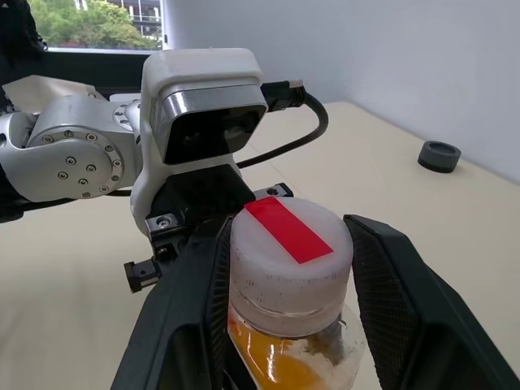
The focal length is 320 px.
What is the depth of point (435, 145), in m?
0.564
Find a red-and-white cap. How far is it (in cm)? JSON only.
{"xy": [289, 253], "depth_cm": 8.9}
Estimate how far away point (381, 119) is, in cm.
75.6
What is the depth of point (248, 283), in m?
0.090
